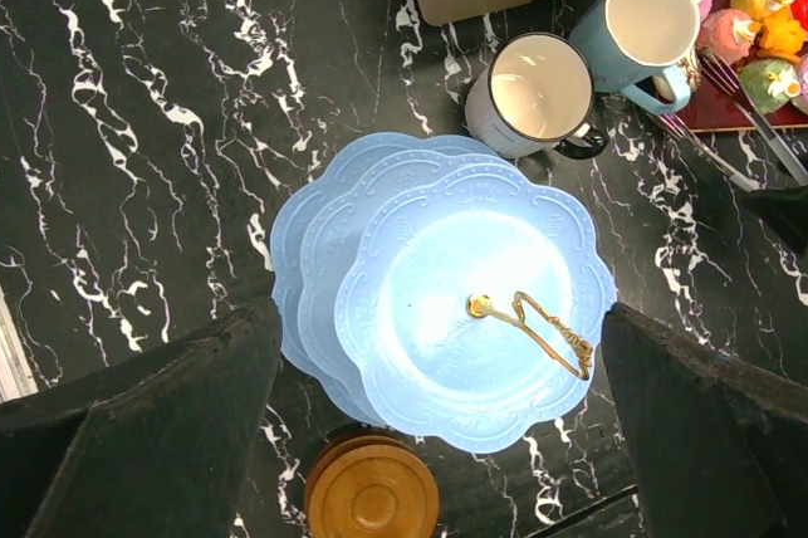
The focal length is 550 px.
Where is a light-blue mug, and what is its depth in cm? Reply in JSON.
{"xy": [632, 35], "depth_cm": 43.2}
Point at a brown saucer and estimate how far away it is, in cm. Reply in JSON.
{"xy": [373, 490], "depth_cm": 46.1}
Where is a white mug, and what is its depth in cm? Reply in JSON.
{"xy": [529, 103], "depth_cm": 42.7}
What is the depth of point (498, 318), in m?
0.31
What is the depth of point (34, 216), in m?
0.44
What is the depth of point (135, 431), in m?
0.08
